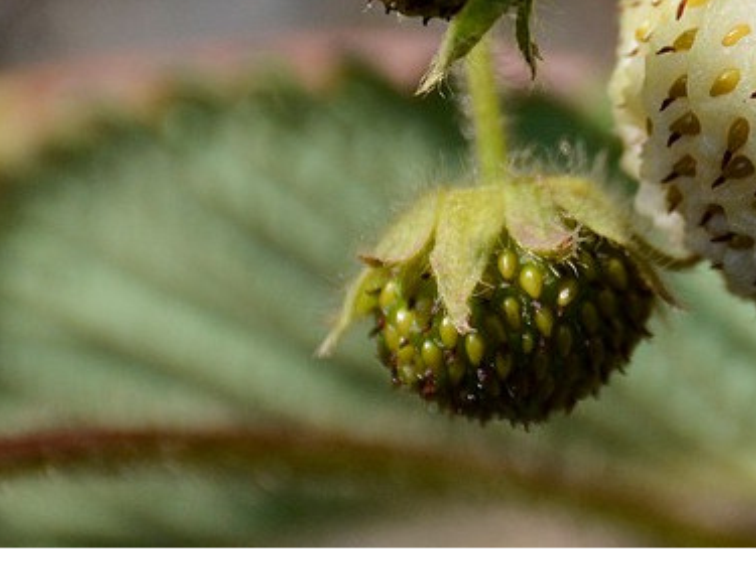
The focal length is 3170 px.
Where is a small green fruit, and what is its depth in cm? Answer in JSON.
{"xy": [507, 297], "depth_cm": 9.9}
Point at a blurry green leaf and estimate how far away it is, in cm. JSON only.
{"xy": [255, 303], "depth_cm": 15.0}
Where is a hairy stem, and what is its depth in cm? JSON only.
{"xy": [194, 452], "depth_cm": 11.9}
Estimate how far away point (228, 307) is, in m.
0.151
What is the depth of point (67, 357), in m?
0.155
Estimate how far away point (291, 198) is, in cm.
15.2
